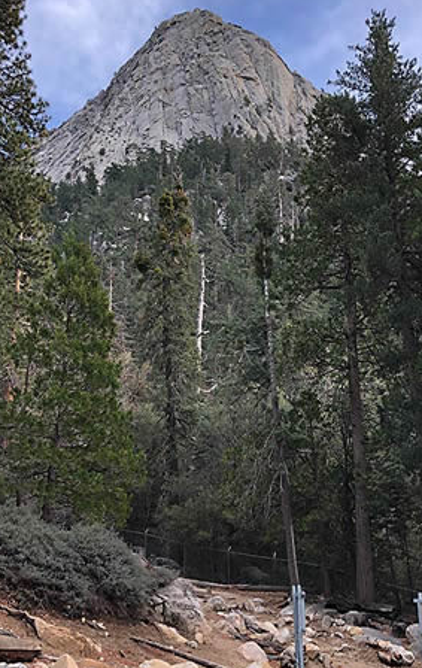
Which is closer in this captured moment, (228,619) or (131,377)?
(228,619)

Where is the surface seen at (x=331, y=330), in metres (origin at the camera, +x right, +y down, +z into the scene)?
(3.57, -0.11, 17.14)

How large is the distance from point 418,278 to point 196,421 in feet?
40.3

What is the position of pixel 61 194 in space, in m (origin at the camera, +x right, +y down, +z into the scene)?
(-18.07, -16.92, 70.63)

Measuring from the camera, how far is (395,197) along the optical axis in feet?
51.3

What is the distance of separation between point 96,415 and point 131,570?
14.7 ft

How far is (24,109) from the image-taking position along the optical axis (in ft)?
37.5

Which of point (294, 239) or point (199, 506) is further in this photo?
point (199, 506)

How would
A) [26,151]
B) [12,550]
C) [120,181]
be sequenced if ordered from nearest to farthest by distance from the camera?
[12,550], [26,151], [120,181]

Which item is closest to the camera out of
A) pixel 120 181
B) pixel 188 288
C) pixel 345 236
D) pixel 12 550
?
pixel 12 550

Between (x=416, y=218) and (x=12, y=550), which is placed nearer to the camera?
(x=12, y=550)

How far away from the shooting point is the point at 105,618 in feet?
28.7

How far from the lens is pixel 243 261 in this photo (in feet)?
146

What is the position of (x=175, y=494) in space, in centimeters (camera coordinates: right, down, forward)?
(-141, 634, 2302)

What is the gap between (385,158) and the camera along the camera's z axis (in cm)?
1617

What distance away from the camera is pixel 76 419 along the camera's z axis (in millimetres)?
13322

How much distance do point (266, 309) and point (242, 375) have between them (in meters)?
2.27

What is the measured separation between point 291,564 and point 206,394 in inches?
561

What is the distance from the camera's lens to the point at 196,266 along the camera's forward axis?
4011 cm

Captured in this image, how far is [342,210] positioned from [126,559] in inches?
428

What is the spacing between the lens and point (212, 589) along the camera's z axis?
18143mm

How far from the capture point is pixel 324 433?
19368 millimetres

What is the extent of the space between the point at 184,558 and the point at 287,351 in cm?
1009
